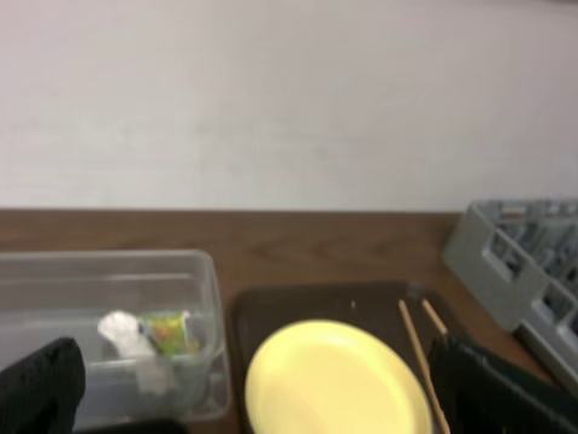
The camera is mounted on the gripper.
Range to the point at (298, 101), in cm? Roughly 57.0 cm from the viewpoint.
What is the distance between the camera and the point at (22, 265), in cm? Estimated at 36.6 cm.
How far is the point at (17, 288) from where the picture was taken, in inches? I'd estimate 14.8 in.
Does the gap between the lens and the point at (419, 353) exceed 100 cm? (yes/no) No.
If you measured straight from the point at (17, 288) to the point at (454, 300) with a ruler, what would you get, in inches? roughly 21.8 in
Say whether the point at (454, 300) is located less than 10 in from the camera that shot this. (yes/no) No.
